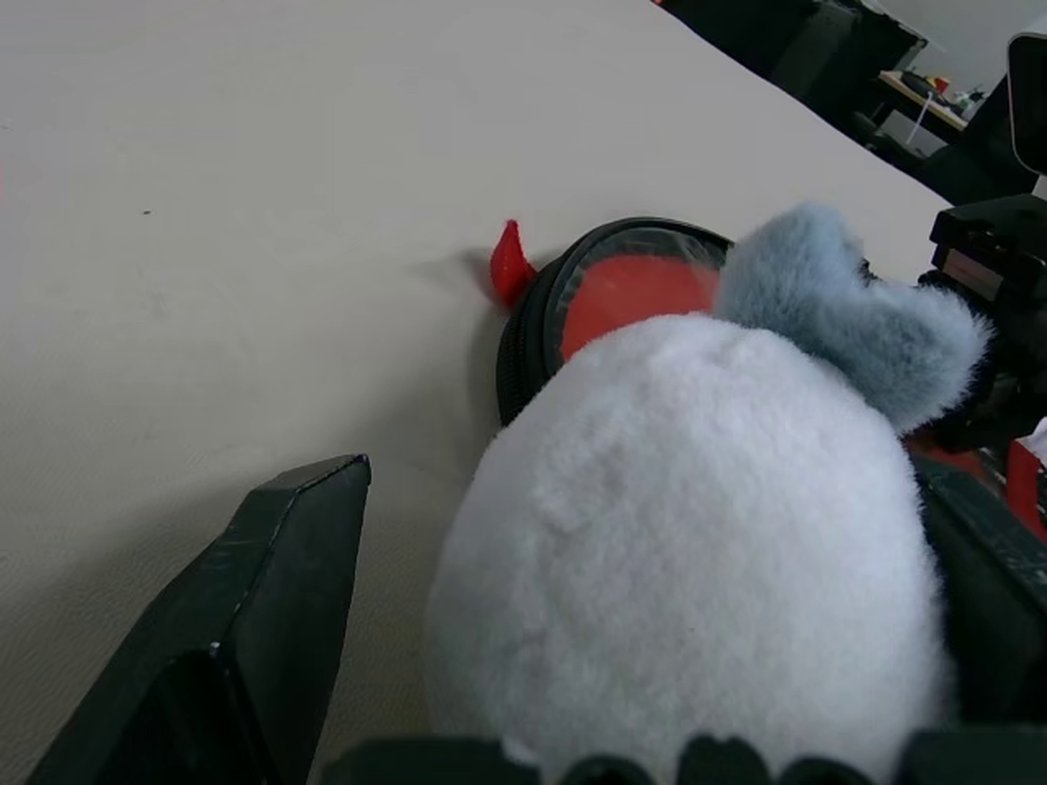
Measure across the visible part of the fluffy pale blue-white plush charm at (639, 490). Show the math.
Actual span: about 5.1 cm
Edge pixels: (475, 475), (920, 517)
Span in pixels = sqrt((920 - 475)^2 + (517 - 475)^2) = 447 px
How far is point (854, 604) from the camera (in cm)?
6.3
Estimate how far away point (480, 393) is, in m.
0.152
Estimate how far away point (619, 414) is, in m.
0.070
